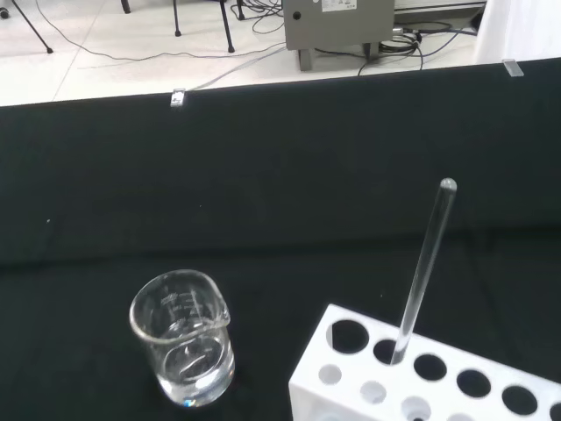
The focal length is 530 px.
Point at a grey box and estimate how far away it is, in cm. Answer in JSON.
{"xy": [338, 21], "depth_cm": 218.5}
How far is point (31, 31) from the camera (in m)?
2.81
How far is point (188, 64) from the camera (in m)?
2.42
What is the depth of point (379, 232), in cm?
57.5
